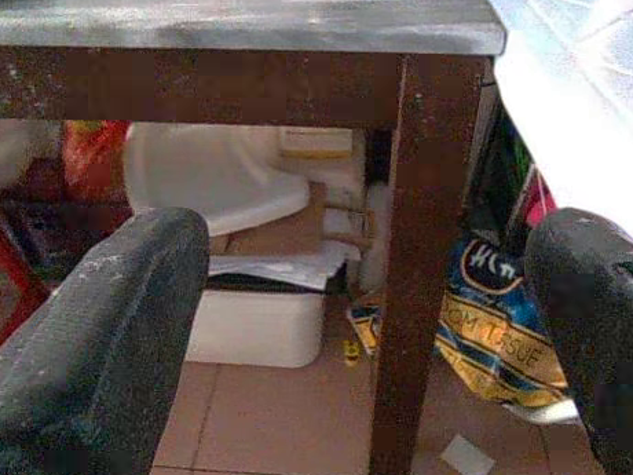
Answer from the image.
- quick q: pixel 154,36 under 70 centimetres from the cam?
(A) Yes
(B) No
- A
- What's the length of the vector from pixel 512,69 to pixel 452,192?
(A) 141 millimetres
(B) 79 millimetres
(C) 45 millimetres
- A
